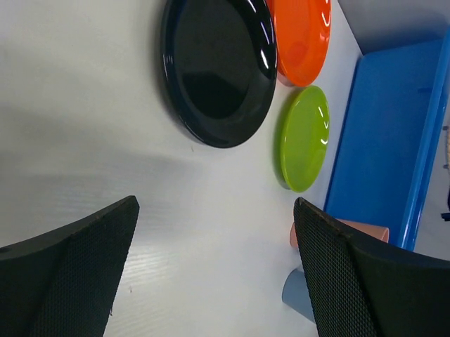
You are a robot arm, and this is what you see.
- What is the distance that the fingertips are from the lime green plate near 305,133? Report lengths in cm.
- 29.2 centimetres
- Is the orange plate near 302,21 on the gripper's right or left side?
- right
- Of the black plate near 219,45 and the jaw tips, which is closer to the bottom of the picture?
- the jaw tips
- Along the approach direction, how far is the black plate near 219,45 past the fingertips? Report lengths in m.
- 0.152 metres
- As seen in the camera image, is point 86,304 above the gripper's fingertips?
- no
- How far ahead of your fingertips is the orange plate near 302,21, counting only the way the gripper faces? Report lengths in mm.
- 282 millimetres
